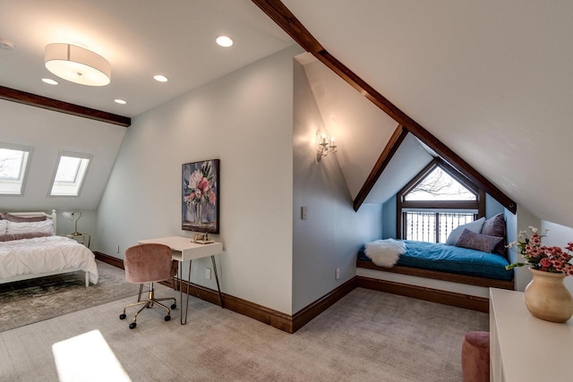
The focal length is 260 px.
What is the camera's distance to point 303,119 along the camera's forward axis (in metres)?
2.78

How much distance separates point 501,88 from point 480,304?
326cm

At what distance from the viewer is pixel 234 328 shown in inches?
104

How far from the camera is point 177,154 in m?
3.84

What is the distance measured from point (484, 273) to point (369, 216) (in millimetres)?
1777

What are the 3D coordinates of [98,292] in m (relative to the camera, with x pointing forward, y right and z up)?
(3.71, -2.66, -1.43)

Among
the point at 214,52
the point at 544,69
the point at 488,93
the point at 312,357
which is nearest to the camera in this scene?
the point at 544,69

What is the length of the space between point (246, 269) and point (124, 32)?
2.64 m

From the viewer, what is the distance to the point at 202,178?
3408 millimetres

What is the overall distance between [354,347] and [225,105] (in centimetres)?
295

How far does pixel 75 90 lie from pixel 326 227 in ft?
13.5

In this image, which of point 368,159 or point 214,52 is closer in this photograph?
point 214,52

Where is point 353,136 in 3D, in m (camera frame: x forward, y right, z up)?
(3.20, 0.82, 0.67)

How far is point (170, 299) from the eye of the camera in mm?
3131

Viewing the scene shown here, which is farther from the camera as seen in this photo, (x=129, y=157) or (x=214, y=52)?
(x=129, y=157)

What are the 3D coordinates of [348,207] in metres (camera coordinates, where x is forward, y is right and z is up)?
(3.81, 0.91, -0.25)

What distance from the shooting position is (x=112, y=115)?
15.6 feet

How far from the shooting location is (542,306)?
128 centimetres

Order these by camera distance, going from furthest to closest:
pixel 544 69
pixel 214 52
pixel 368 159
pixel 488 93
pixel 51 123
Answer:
1. pixel 51 123
2. pixel 368 159
3. pixel 214 52
4. pixel 488 93
5. pixel 544 69

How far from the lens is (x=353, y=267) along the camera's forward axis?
3.95 m

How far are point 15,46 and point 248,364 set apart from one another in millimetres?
3825

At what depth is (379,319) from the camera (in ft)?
9.43

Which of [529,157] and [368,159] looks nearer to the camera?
[529,157]
